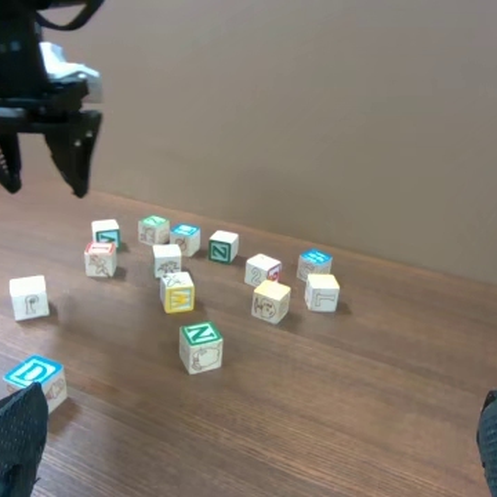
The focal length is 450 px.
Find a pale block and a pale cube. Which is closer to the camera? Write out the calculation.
Pale block: pixel (39, 370), depth ≈ 32.2 cm
Pale cube: pixel (177, 285), depth ≈ 45.2 cm
Comparison: 32.2 < 45.2
Closer to the camera: pale block
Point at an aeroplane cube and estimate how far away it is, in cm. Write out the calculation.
Position in the image: (202, 340)
Opposite edges: (201, 323), (201, 372)
Apparent size = 372 - 323 = 49 px
True size ≈ 4.1 cm
Distance from the camera = focal length * true size / apparent size = 450 * 4.1 / 49 = 37.7 cm
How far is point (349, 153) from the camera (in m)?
0.595
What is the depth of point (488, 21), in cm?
48.6
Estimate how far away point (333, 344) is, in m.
0.435
